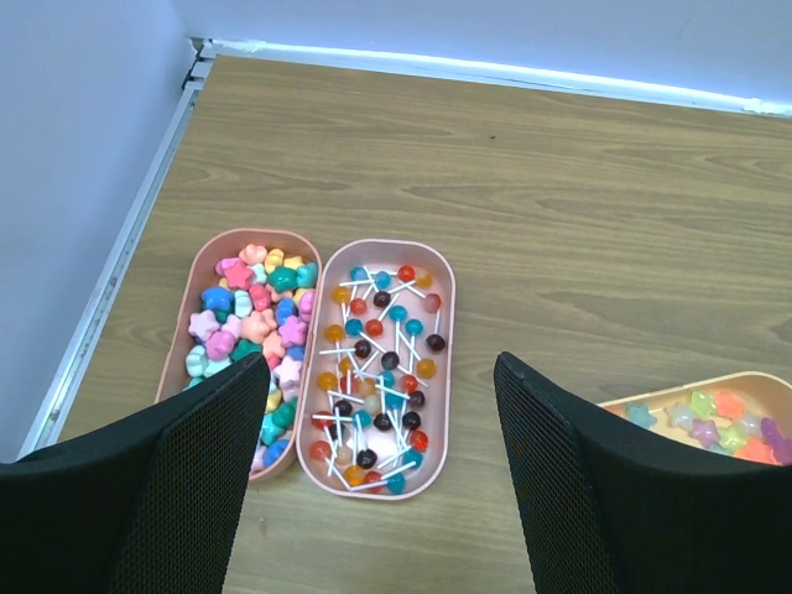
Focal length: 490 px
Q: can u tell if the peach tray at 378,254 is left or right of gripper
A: left
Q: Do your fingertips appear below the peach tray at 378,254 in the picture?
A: yes
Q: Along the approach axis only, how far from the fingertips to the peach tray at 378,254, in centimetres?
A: 20.4 cm
